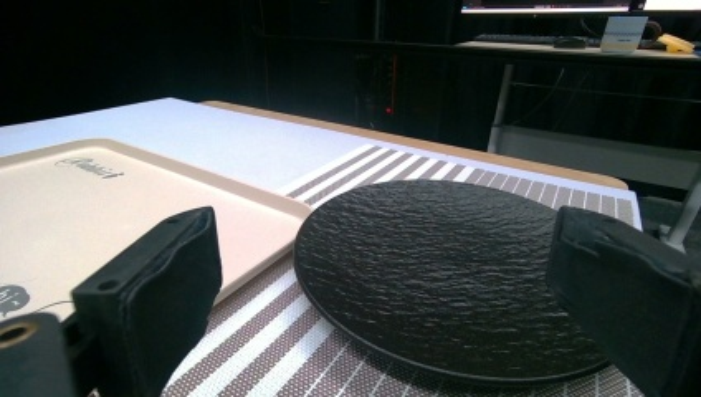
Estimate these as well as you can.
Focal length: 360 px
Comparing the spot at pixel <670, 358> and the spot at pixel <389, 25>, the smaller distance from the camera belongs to the spot at pixel <670, 358>.
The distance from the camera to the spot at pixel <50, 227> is 28.8 cm.
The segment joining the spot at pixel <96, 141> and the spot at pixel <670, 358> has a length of 56.0 cm.
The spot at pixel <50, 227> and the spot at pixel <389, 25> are 163.6 cm apart.
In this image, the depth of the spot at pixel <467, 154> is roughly 51.8 cm.
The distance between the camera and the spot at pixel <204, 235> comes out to 8.0 cm.
